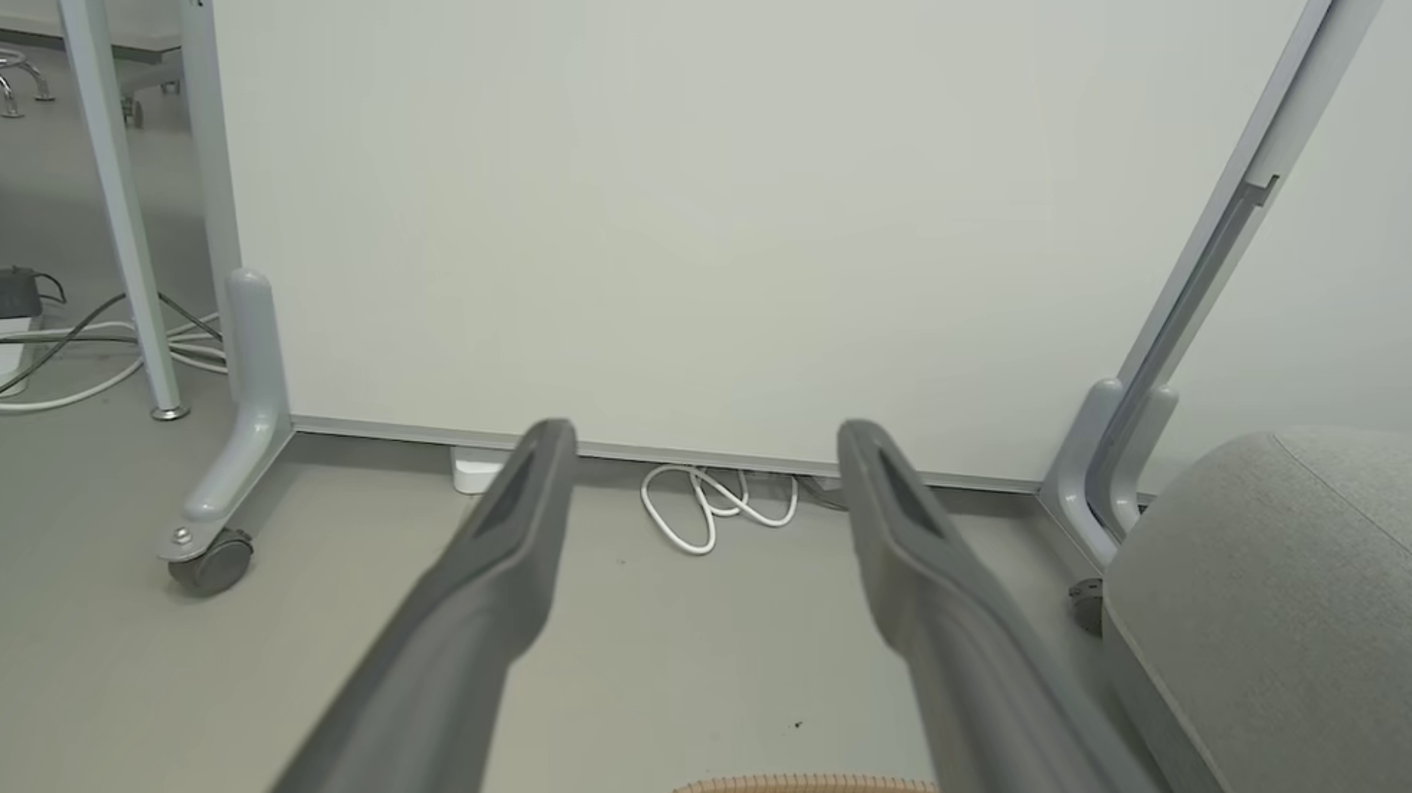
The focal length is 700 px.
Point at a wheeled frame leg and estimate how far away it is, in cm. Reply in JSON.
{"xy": [204, 550], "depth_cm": 60.8}
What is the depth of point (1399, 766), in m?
0.396
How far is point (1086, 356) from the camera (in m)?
0.819
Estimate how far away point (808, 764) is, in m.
0.596
